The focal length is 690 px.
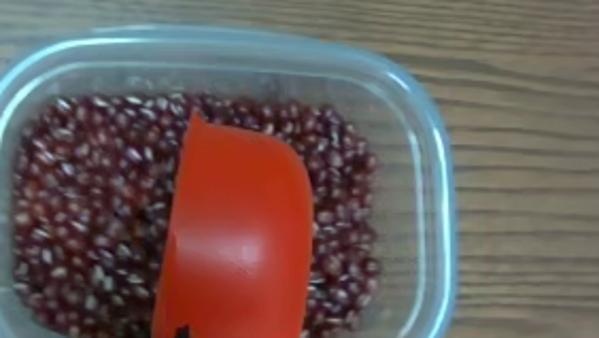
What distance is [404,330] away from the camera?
23.8 cm

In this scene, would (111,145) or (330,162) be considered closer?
(111,145)

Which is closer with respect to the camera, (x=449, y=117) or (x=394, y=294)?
(x=394, y=294)

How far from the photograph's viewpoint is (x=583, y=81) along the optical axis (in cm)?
35.5

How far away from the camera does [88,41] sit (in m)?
0.205

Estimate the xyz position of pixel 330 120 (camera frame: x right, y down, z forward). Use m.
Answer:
(0.010, -0.018, 0.265)

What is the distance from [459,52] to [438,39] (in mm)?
12

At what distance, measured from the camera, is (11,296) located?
208 mm

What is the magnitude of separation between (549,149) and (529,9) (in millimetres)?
67

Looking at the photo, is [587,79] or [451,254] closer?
[451,254]

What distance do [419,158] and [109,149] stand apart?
106mm

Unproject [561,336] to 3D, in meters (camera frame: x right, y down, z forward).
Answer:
(0.115, 0.075, 0.335)

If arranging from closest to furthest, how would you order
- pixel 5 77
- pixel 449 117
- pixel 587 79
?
pixel 5 77 < pixel 449 117 < pixel 587 79

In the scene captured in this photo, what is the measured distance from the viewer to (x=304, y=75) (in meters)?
0.236

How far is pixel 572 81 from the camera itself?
13.90 inches

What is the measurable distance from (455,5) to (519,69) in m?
0.042

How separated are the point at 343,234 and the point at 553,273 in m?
0.125

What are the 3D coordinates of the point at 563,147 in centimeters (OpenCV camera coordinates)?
(12.1, -1.0, 34.7)

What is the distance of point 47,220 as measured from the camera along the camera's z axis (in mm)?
222

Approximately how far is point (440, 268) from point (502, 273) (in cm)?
10.2

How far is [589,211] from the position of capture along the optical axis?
34.8 cm

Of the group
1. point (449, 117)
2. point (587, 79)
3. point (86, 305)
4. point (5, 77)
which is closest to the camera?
point (5, 77)

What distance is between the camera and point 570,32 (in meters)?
0.356
